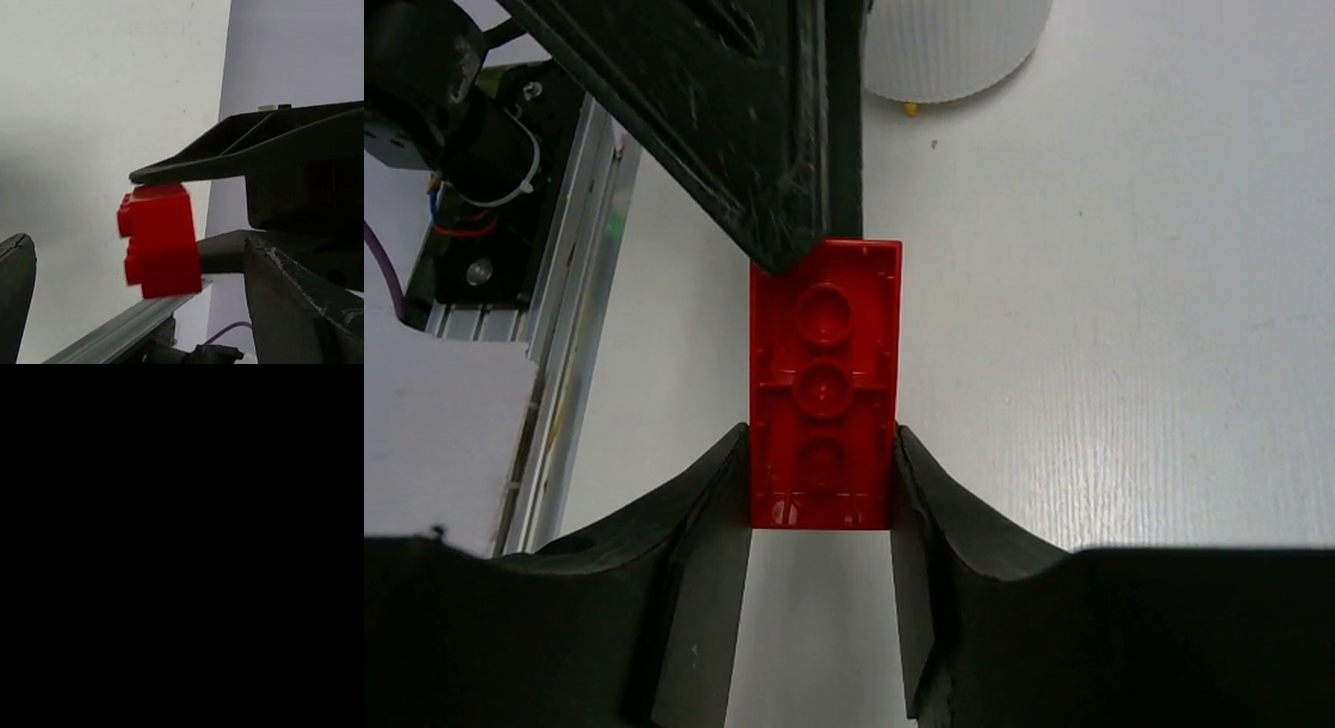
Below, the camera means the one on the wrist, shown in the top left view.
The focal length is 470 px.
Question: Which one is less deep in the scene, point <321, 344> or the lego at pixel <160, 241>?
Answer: Point <321, 344>

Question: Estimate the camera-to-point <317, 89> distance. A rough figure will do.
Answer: 81 cm

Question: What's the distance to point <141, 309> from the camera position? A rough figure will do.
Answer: 64 cm

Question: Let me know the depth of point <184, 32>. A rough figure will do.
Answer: 64 cm

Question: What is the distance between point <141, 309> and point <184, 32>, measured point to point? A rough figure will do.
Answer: 38 cm

